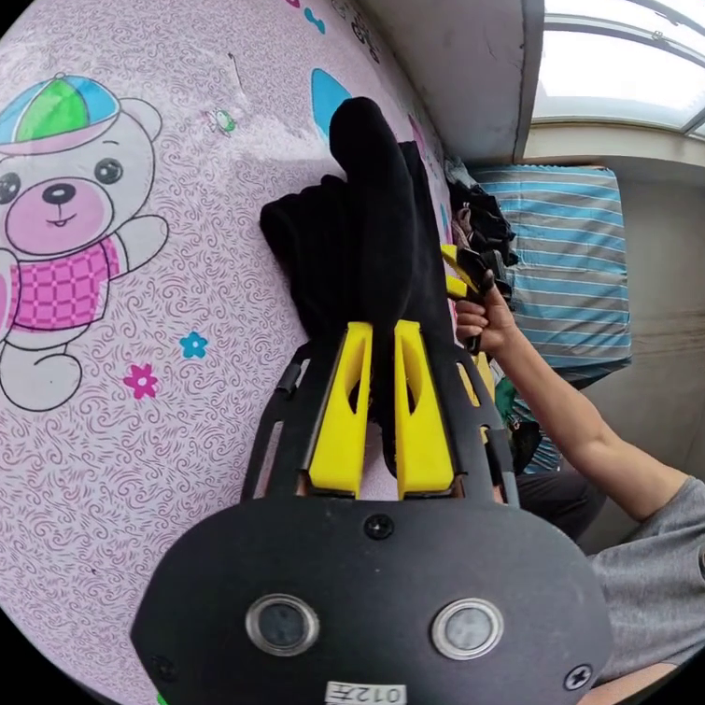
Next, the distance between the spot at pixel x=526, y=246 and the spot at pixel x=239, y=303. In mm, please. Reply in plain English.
It comes to 1700 millimeters.
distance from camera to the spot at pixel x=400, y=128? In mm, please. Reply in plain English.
483 millimeters.
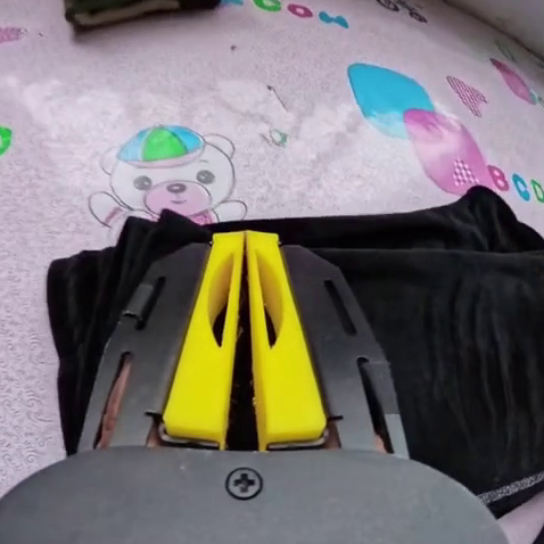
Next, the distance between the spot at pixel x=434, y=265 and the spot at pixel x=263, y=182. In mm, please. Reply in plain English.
It comes to 184 millimeters.
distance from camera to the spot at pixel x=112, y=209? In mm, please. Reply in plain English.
251 millimeters.
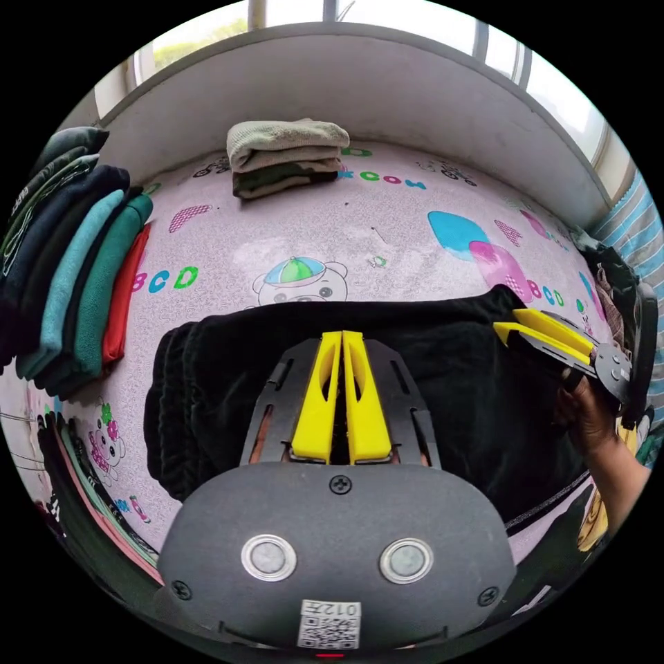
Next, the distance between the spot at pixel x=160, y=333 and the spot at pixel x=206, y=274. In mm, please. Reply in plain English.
It comes to 116 millimeters.
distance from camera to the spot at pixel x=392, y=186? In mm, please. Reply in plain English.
360 millimeters.
